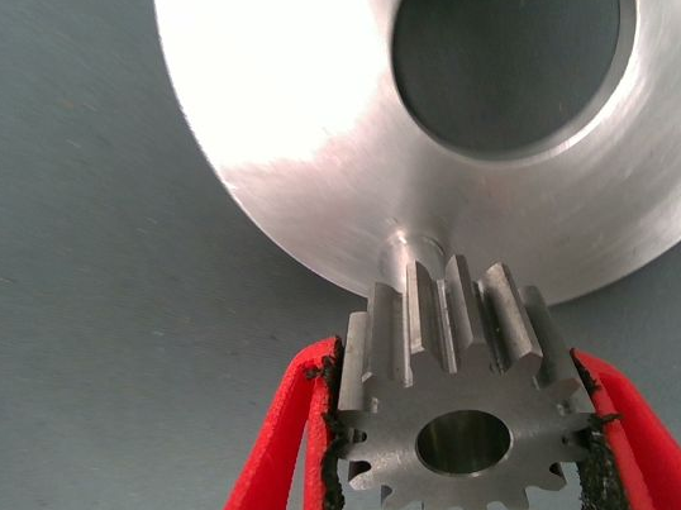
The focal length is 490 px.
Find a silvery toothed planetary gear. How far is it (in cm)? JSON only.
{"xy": [463, 400], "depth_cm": 7.5}
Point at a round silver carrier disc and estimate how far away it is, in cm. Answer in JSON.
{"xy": [277, 22], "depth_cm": 9.1}
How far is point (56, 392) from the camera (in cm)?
14.0
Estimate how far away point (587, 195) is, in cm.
11.5
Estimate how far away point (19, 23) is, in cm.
9.4
